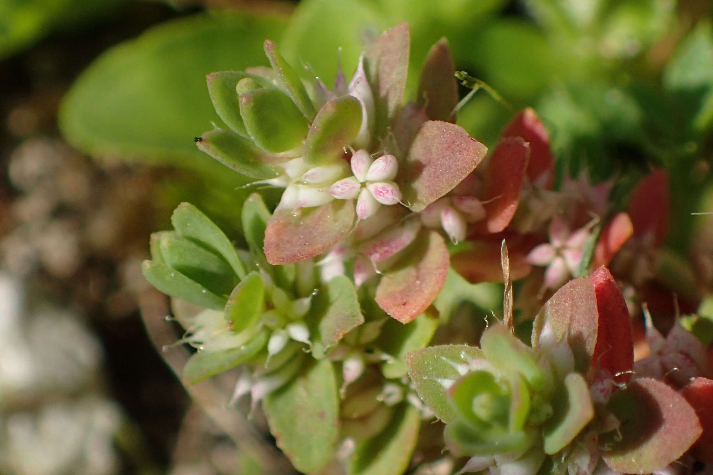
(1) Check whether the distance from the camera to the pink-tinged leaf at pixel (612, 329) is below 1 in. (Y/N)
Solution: N
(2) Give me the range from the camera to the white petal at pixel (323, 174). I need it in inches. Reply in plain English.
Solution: That's 2 in.
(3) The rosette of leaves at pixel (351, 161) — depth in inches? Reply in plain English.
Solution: The depth is 2 in.
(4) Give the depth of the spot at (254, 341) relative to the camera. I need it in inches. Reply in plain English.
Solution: Looks like 2 in.
